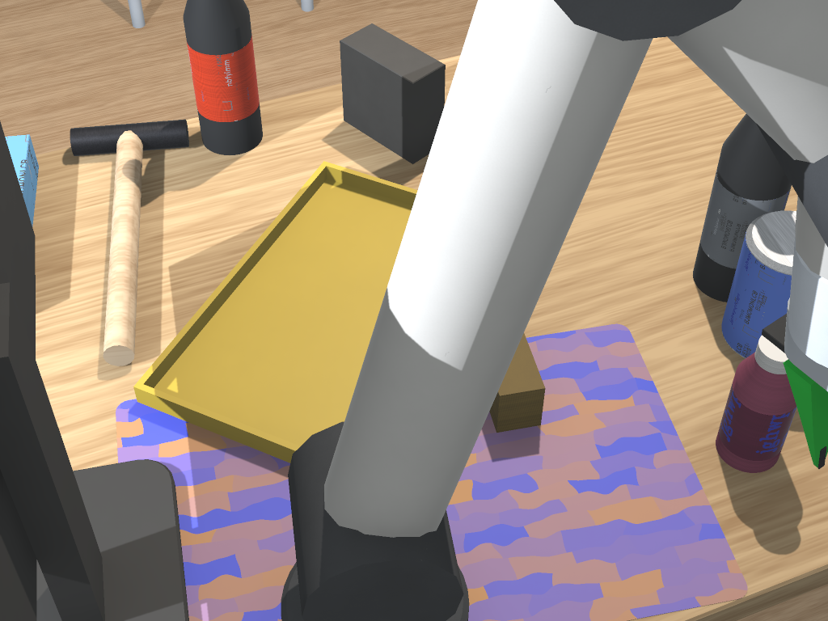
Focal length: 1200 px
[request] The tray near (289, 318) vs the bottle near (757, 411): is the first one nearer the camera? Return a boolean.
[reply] false
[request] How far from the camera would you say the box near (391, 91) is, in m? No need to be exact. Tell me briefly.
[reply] Roughly 1.12 metres from the viewpoint.
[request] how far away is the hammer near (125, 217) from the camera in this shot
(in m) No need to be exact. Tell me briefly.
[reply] Looks like 1.07 metres.
